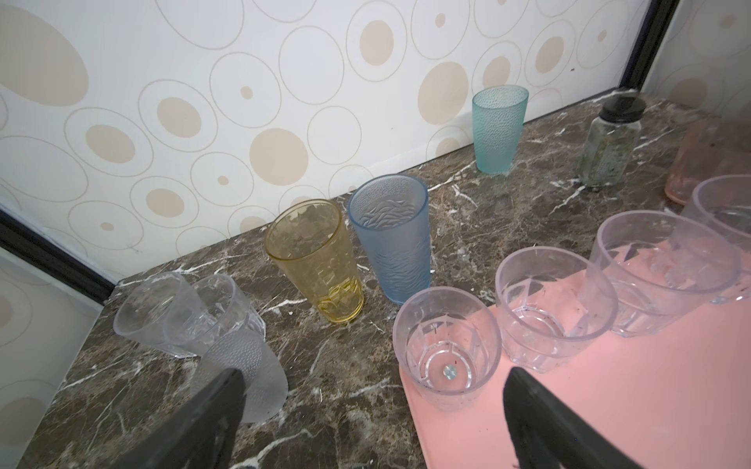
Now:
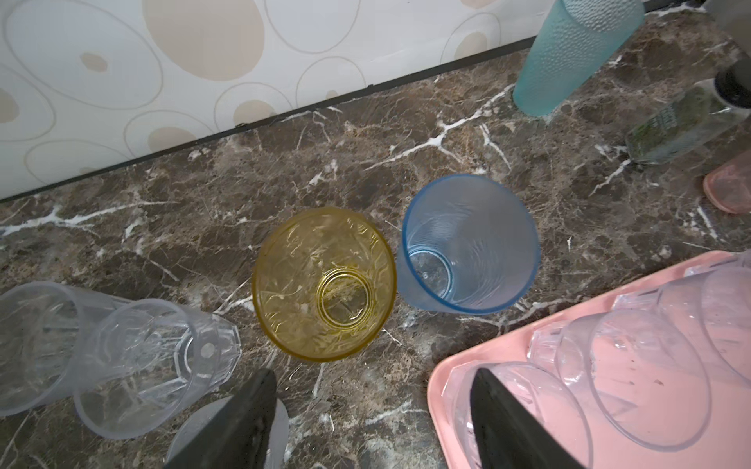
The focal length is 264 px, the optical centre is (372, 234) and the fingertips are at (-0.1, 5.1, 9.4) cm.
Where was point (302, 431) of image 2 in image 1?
[296, 401]
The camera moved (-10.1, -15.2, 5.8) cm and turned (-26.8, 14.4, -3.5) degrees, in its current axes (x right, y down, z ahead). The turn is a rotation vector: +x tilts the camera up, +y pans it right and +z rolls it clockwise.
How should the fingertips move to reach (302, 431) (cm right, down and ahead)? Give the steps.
Same point in image 1: (296, 401)
Lens distortion: small
With the camera's turn undone = (296, 401) rotated by (26.8, -14.4, 3.5) degrees = (229, 261)
Parallax in y = 261 - 431 = -170 px
Pixels from centre = 261 - 234 = 27 px
Depth = (focal length · move down - pixels from centre · move ahead) / parallax = (264 · (-15.2) - 27 · 5.8) / (-170) = (-4012.8 - 156.6) / (-170) = -4169.4 / (-170) = 24.5 cm
Right of the camera ≈ -6.5 cm
Down from the camera ≈ 17.2 cm
Offset = (right, down, depth) - fingertips = (-6.5, 17.2, 24.5) - (-0.1, 5.1, 9.4) = (-6.4, 12.1, 15.1) cm
Would closing now pinch that exact spot? no
